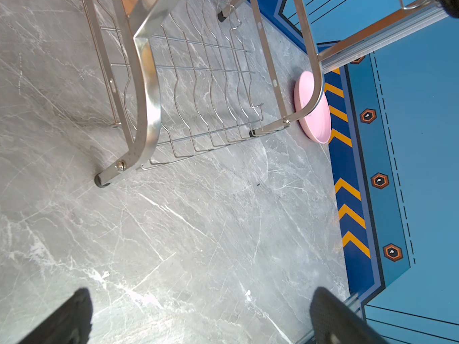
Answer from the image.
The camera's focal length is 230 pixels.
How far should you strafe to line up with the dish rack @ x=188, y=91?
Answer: left: 0.8 in
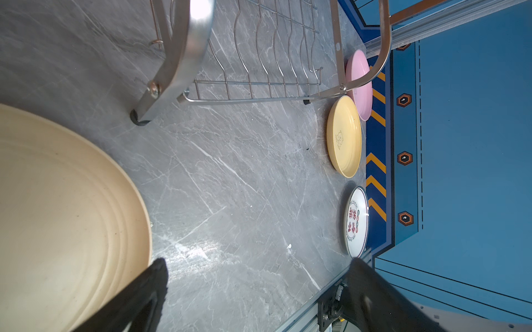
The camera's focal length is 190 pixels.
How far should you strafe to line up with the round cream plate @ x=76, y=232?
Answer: left: 5.7 in
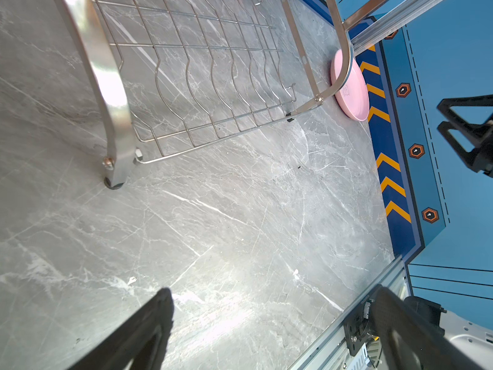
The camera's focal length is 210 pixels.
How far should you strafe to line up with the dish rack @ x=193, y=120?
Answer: left: 4.3 in
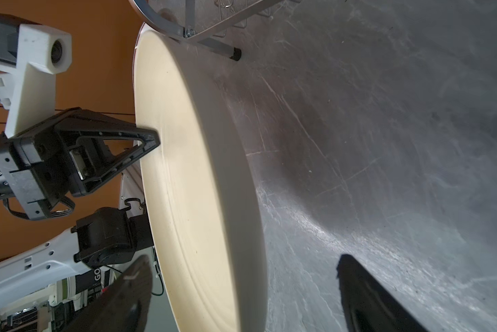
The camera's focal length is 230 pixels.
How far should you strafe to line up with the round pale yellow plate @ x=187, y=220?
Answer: left: 2.1 in
